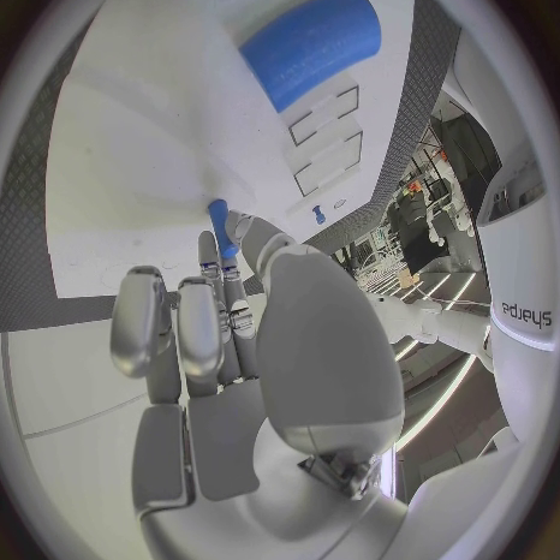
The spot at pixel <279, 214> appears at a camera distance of 8 inches.
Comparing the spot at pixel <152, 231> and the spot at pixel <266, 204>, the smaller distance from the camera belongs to the spot at pixel <152, 231>.
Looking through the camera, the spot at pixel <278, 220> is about 8 inches away.
